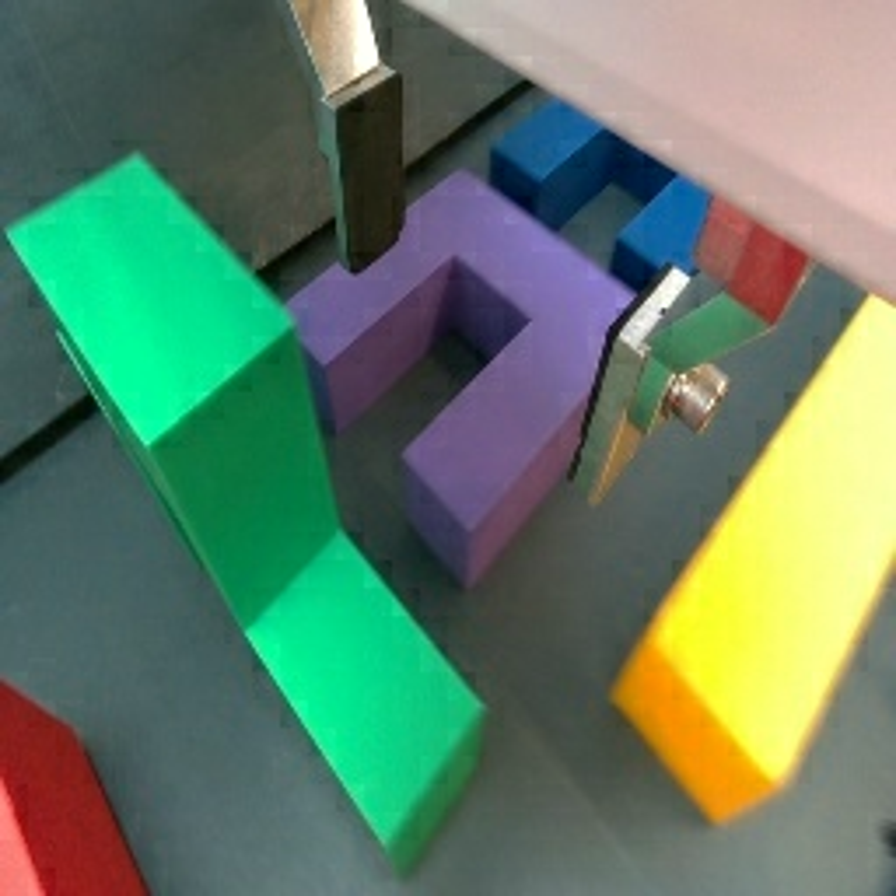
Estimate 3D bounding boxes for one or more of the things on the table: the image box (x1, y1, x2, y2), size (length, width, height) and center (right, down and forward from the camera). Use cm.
1. green block: [10, 158, 483, 868], [10.9, 3.1, 9.9], [-4.1, 2.0, 13.3] cm

